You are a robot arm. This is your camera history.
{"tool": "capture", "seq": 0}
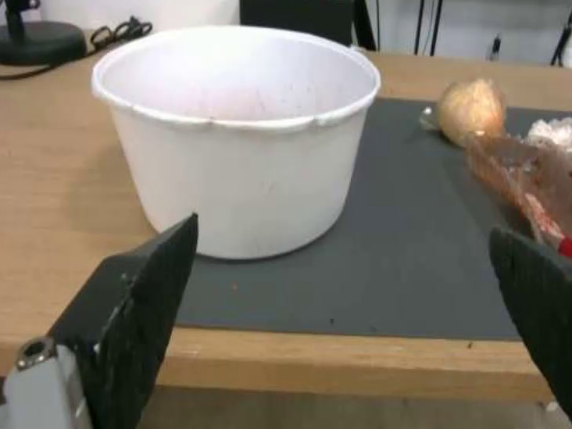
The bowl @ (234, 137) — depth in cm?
24.6 cm.

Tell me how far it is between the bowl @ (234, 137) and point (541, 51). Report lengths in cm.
350.7 cm.

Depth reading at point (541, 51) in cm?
291.9 cm.

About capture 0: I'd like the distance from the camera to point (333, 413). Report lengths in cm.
112.4 cm.

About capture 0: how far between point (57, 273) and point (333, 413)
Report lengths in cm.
98.1 cm.

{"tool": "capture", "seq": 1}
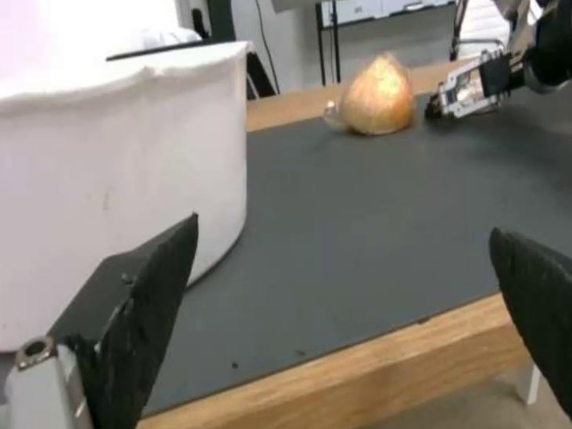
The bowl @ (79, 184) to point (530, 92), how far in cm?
52.1 cm.

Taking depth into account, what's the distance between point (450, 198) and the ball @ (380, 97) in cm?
15.8 cm.

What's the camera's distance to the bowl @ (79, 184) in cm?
17.6 cm.

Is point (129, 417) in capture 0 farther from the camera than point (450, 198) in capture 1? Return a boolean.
False

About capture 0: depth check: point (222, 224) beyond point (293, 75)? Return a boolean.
False

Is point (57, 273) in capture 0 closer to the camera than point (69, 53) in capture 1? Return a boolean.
True

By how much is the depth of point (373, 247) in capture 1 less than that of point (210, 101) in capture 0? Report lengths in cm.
19.0 cm.

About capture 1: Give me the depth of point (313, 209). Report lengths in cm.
29.7 cm.

